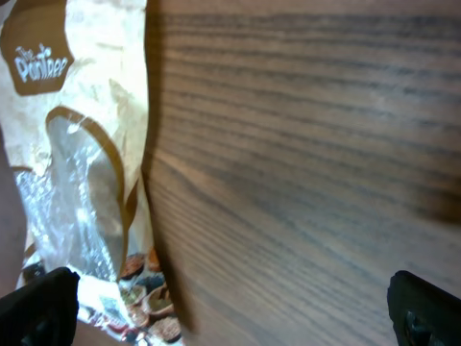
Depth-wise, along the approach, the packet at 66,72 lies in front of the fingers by 9.3cm.
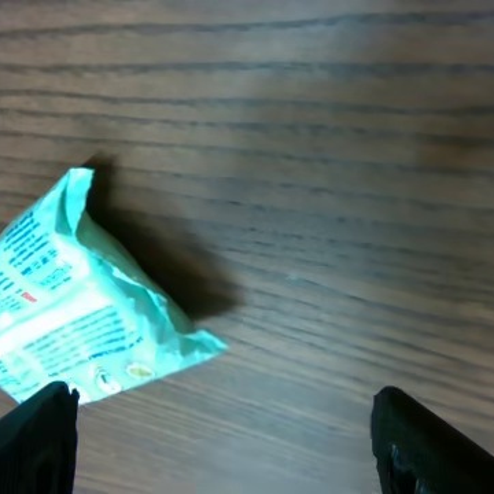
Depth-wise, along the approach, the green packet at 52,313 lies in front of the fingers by 6.0cm.
